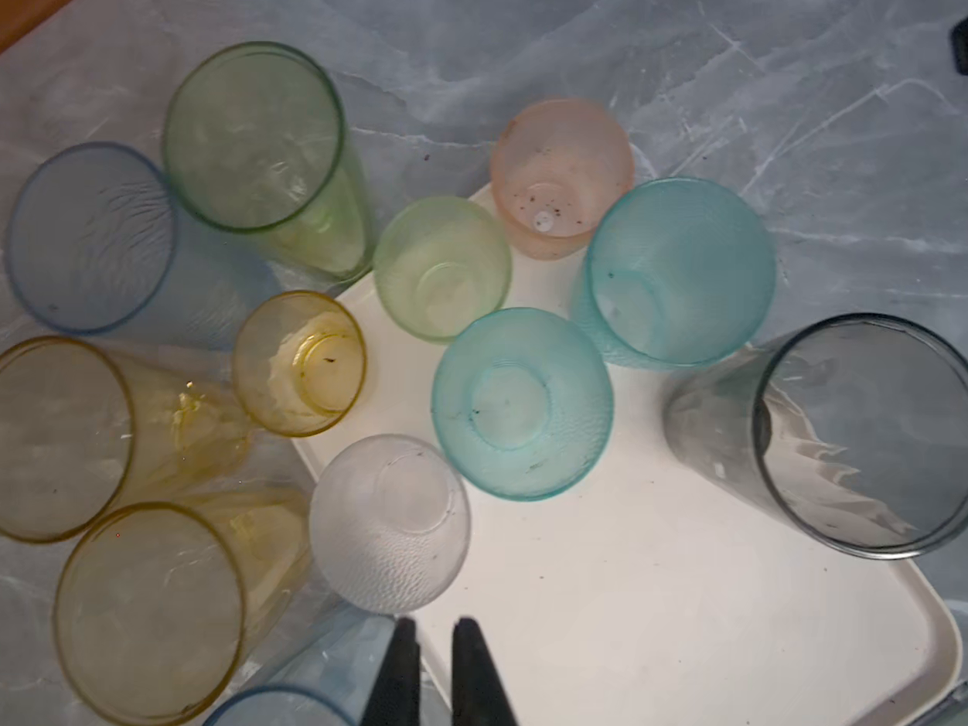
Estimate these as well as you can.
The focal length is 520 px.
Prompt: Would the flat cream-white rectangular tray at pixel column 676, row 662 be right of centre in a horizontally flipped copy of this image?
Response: no

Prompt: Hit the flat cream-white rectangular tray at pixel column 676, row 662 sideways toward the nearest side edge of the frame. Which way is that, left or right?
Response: right

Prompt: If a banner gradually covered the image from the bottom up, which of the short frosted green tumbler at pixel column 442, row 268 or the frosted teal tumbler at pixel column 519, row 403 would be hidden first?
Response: the frosted teal tumbler

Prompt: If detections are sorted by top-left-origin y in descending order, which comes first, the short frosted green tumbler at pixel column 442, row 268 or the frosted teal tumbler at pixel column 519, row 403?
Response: the frosted teal tumbler

